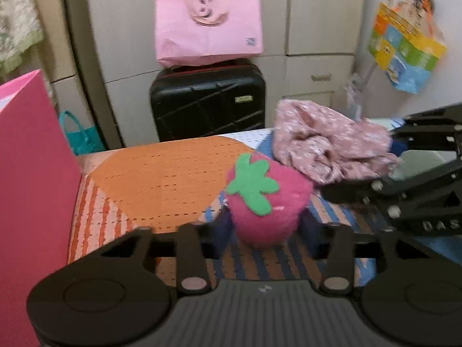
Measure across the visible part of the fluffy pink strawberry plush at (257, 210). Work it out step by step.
Physical size ~ 5.4 cm
Edges: (244, 242), (278, 163)
Size in the image = sqrt((278 - 244)**2 + (242 - 163)**2) = 86 px
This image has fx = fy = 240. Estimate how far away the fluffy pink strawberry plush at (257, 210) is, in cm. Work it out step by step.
Distance from the camera = focal length * physical size / size in the image = 240 * 5.4 / 86 = 15.1 cm
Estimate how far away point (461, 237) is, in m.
0.146
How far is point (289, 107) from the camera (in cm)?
20.2
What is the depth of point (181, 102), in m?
0.640
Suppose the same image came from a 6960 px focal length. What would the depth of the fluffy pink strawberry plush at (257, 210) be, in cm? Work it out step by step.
Distance from the camera = focal length * physical size / size in the image = 6960 * 5.4 / 86 = 437.0 cm
